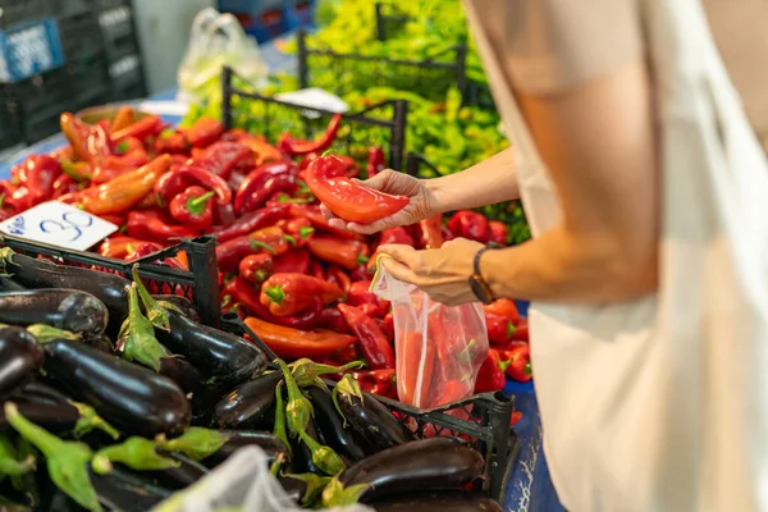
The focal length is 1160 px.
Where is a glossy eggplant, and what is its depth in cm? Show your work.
Location: (119, 389)
Endpoints: (45, 352), (188, 425)
Size in the image = √((188 − 45)² + (425 − 352)²) = 161 px
Physical size ≈ 17.4 cm
Depth = focal length × physical size / size in the image = 1160 × 17.4 / 161 = 125.4 cm
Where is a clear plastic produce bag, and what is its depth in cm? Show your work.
Location: (433, 343)
Endpoints: (379, 263), (460, 398)
Size in the image = √((460 − 379)² + (398 − 263)²) = 157 px
Physical size ≈ 21.0 cm
Depth = focal length × physical size / size in the image = 1160 × 21.0 / 157 = 155.2 cm
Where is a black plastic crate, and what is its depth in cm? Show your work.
Location: (449, 423)
Endpoints: (222, 318), (516, 453)
Size in the image = √((516 − 222)² + (453 − 318)²) = 324 px
Physical size ≈ 38.4 cm
Depth = focal length × physical size / size in the image = 1160 × 38.4 / 324 = 137.5 cm
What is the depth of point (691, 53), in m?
1.007
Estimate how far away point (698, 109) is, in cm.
101.7
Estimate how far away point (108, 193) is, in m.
1.992
